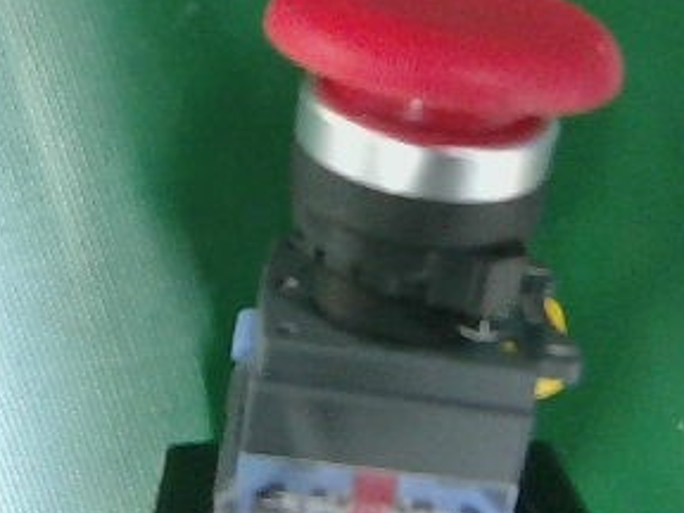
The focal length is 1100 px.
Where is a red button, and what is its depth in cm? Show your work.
Location: (452, 55)
Endpoints: (267, 20), (619, 90)
Span in the image = sqrt((619 - 267)^2 + (90 - 20)^2) = 359 px
Actual span: about 4.0 cm
Depth = focal length * actual span / span in the image = 1100 * 4.0 / 359 = 12.3 cm
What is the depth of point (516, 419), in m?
0.124
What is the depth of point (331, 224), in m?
0.125
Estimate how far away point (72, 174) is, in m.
0.145
